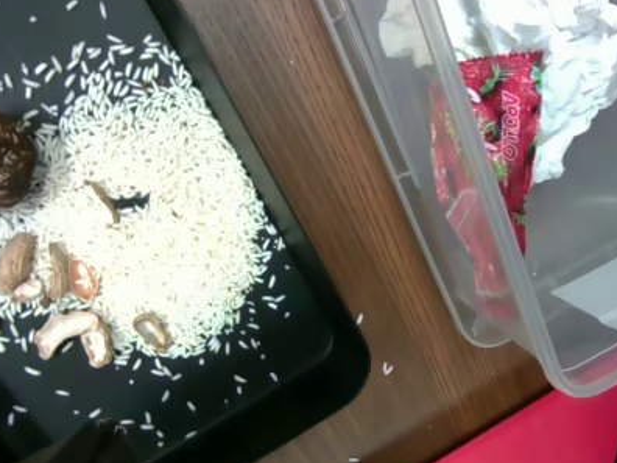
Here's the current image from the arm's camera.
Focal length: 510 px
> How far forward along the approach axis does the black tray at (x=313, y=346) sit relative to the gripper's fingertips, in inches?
6.4
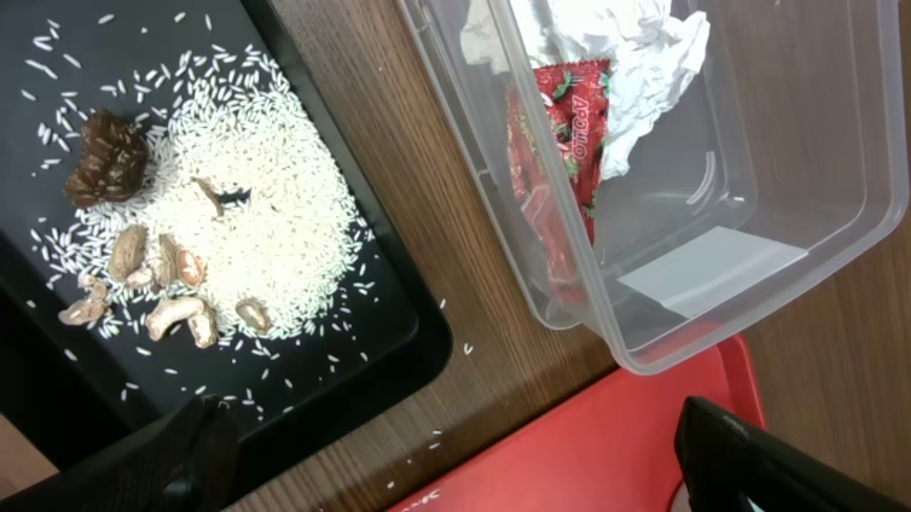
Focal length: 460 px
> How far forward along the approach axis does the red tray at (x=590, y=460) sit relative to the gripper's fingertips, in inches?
6.8
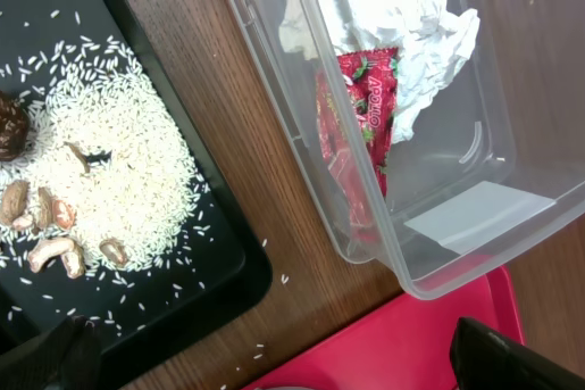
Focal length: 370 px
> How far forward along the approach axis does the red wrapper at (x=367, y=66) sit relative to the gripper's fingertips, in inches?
7.7
